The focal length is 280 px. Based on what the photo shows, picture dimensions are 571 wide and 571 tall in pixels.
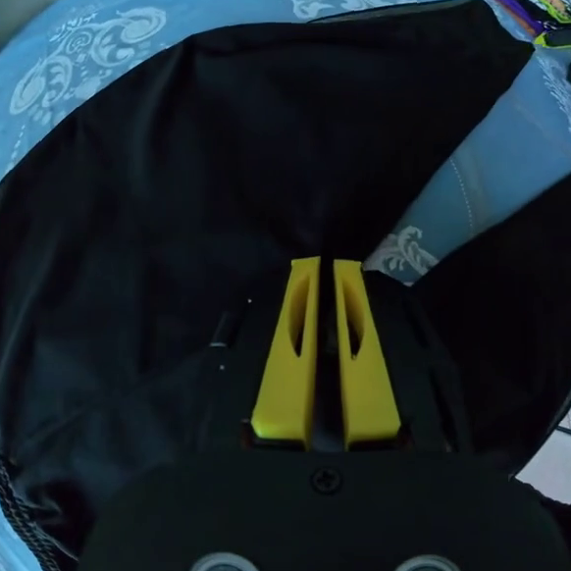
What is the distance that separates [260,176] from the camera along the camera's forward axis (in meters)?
0.303

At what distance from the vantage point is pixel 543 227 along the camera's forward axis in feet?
1.000

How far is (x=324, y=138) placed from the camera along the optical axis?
0.313 metres

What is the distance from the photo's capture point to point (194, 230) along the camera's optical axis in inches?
11.42

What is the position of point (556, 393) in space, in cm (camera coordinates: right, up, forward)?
(39.4, -17.3, 26.1)

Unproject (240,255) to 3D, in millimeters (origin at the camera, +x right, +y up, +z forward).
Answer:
(-47, 31, 287)

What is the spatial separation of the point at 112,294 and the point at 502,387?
1.543 ft

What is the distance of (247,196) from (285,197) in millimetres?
43

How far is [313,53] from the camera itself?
32.7 centimetres

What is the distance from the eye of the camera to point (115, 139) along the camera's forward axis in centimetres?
30.0

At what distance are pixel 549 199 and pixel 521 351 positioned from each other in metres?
0.283

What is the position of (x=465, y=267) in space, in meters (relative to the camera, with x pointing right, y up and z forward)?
(0.219, 0.021, 0.291)

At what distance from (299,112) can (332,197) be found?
130mm

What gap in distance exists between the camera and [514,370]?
0.873 ft

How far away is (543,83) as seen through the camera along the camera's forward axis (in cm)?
37.9

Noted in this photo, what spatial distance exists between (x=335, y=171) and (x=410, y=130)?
0.140 meters

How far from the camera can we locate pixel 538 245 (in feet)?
0.980

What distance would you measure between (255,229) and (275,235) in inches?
0.89
